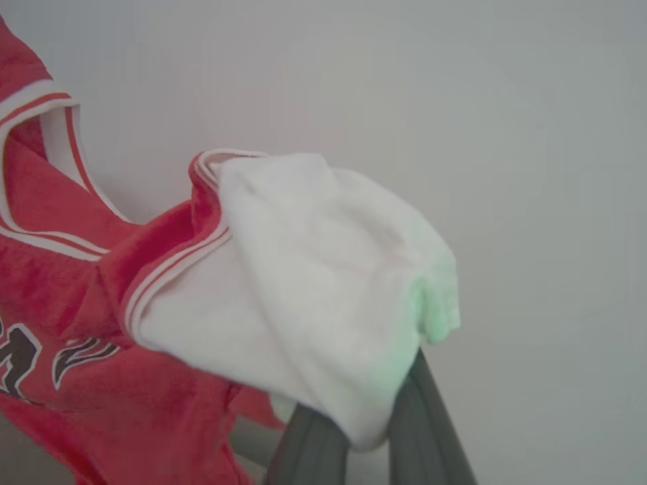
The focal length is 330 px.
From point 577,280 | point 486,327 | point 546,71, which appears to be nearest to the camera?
point 546,71

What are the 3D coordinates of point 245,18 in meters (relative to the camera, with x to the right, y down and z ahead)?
(-0.053, -0.153, 0.234)

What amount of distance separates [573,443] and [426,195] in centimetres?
30.8

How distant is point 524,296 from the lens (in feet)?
0.865

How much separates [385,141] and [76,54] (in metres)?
0.249

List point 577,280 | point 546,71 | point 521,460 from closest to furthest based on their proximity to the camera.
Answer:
point 546,71 → point 577,280 → point 521,460

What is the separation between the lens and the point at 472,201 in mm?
244

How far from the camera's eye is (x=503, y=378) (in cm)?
30.3

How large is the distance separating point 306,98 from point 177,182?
0.137m

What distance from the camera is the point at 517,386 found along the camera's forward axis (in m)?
0.303

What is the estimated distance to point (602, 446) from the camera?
0.308 m

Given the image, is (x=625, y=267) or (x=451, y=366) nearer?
(x=625, y=267)

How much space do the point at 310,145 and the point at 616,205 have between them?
23.0 centimetres

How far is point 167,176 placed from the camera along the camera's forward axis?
11.92 inches

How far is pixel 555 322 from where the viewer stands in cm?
26.6

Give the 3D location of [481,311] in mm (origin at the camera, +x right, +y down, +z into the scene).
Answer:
(137, 61, 279)

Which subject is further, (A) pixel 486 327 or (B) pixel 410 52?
(A) pixel 486 327

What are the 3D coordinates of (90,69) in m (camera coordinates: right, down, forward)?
(-0.181, -0.135, 0.278)

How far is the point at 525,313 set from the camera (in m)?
0.270

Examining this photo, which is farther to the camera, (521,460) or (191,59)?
(521,460)

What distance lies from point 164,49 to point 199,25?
0.111 feet

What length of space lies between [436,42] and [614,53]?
12.5 cm

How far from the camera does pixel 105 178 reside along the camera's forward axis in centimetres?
32.0
